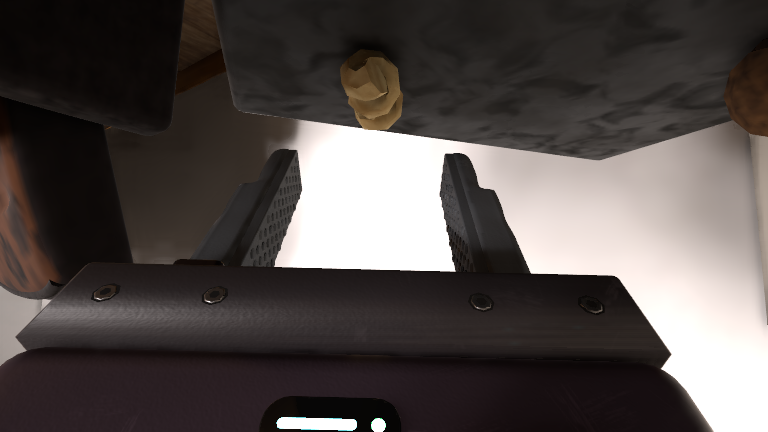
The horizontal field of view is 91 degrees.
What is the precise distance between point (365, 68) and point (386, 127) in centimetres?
4.8

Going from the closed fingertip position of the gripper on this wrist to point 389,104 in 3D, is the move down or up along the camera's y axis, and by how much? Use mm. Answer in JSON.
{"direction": "up", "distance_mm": 33}

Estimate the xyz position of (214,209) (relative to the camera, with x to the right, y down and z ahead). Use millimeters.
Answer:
(-635, -24, 1421)

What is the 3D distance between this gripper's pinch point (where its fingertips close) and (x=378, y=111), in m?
0.034

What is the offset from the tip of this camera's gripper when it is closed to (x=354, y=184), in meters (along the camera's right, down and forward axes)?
(-0.074, -0.066, 0.860)

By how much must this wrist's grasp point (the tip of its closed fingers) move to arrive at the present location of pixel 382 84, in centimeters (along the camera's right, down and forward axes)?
(0.5, -3.7, 0.0)

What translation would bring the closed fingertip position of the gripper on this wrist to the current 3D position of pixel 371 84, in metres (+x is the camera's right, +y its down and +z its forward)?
(0.000, -0.035, -0.008)

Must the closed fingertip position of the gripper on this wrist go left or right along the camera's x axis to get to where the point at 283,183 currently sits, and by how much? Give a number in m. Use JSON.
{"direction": "left", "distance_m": 0.031}

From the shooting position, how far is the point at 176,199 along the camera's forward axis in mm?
1606

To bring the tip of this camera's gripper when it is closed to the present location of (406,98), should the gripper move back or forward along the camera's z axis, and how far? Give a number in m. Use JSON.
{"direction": "forward", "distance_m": 0.060}

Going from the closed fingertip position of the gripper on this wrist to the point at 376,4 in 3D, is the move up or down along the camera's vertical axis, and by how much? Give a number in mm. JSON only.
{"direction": "up", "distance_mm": 61}

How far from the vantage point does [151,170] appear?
1.787 metres

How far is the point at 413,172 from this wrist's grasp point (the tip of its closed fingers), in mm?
761

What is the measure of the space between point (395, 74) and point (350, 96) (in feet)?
0.076

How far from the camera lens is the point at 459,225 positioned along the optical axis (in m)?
0.120

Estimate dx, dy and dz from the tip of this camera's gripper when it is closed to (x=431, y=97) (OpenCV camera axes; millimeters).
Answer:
(33, -50, 57)

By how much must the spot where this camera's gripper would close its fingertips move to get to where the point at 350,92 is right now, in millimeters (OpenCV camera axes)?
(-9, -35, 2)

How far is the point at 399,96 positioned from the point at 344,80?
0.125 ft

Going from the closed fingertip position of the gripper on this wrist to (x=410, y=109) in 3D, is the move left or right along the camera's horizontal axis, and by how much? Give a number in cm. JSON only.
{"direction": "right", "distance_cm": 2.2}

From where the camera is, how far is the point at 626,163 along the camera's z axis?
0.657m
